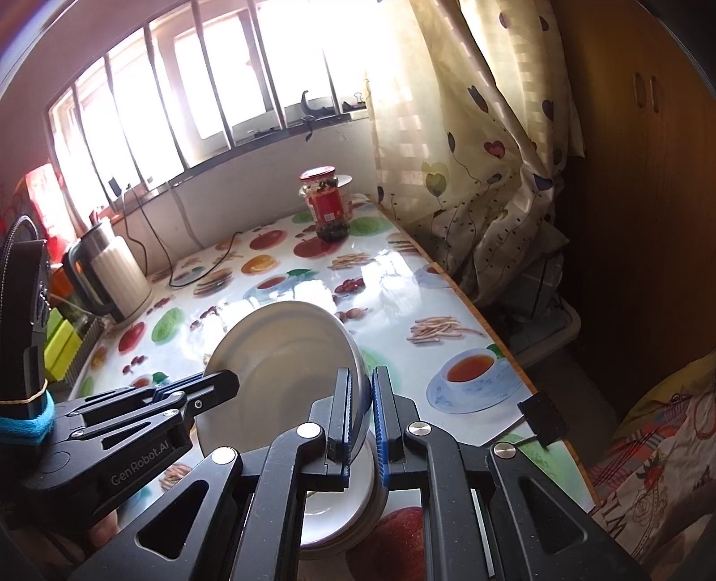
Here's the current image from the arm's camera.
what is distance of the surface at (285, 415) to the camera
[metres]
0.16 m
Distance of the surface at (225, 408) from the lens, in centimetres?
15 cm
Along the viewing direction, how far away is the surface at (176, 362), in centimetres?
35 cm
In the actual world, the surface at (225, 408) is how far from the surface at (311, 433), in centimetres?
11 cm
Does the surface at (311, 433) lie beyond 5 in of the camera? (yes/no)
No
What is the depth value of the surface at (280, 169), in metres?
0.62 m
